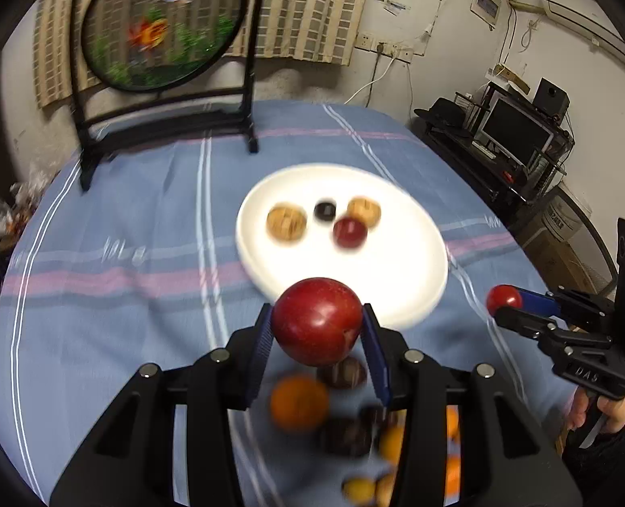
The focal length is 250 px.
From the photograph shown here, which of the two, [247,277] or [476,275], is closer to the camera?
[247,277]

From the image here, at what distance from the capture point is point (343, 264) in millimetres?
282

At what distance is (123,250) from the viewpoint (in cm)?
23.3

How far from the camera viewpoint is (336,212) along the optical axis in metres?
0.311

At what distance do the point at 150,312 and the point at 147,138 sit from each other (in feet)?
1.145

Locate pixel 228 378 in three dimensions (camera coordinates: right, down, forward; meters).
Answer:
(-0.027, 0.041, 0.070)

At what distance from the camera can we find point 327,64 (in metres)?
0.882

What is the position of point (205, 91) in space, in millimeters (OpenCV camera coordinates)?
(-196, -293, 348)

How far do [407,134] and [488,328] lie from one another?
0.512 meters

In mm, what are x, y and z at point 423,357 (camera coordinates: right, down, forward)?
(39, 37, 76)

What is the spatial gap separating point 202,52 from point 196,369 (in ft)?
1.515

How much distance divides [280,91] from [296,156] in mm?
776

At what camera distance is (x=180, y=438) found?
14.0 cm

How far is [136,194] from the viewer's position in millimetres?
296

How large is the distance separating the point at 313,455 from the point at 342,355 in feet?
0.427

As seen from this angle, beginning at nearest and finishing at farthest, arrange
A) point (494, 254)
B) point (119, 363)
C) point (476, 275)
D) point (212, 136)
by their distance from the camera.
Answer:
1. point (119, 363)
2. point (476, 275)
3. point (494, 254)
4. point (212, 136)

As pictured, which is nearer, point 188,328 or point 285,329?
point 285,329

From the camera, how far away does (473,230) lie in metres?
0.362

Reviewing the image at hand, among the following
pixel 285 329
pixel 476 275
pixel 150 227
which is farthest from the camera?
pixel 476 275

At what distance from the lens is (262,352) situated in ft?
0.305

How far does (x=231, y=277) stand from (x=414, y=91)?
1395 mm

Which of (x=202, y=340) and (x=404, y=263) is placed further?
(x=404, y=263)

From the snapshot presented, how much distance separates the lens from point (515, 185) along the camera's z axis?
75.8 centimetres
